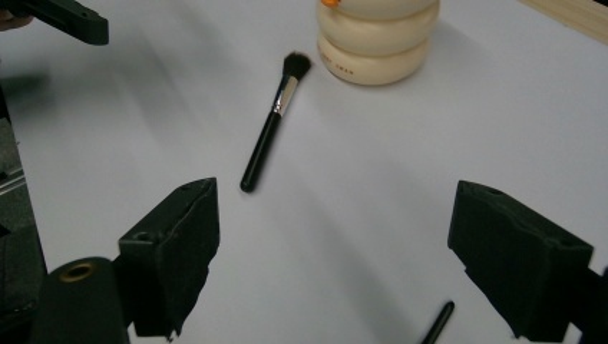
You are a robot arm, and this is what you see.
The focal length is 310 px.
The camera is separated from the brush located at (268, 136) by 0.26 metres.
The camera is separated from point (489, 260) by 0.08 metres.
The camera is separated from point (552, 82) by 0.27 metres.
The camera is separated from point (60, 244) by 0.23 metres.
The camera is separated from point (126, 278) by 0.07 metres.
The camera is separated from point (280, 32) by 0.34 metres.
